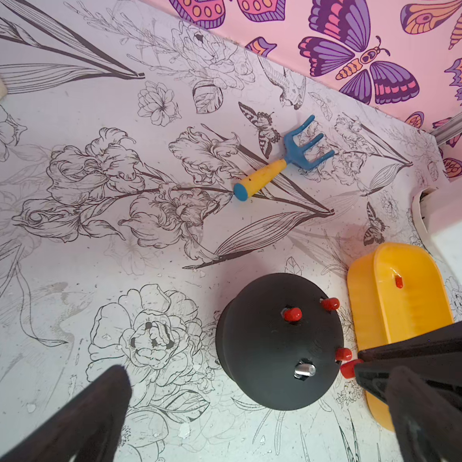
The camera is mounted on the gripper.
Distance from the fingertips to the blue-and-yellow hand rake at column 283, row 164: 13.6 in.
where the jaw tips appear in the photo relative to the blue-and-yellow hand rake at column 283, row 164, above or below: Below.
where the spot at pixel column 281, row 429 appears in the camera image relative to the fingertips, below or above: Below.
